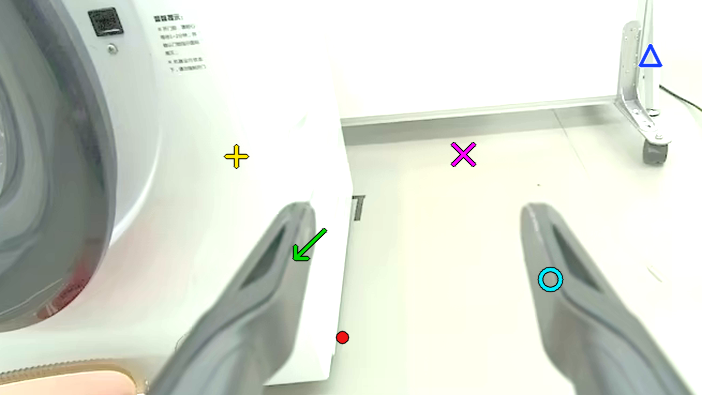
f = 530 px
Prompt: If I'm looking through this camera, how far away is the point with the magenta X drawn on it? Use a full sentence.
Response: The camera sees the point with the magenta X drawn on it at a depth of 115.6 cm.

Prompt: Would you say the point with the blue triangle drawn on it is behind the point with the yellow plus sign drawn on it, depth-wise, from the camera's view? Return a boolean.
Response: True

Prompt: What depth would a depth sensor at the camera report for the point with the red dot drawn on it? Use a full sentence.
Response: The camera is separated from the point with the red dot drawn on it by 76.5 cm.

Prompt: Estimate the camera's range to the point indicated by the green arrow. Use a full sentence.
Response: Measured from the camera, the point indicated by the green arrow is 10.0 cm away.

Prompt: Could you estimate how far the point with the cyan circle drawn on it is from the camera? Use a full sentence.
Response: The point with the cyan circle drawn on it lies at roughly 8.8 cm from the camera.

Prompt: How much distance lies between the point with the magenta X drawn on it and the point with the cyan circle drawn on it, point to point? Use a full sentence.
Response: Straight-line distance, the point with the magenta X drawn on it to the point with the cyan circle drawn on it: 109.5 cm.

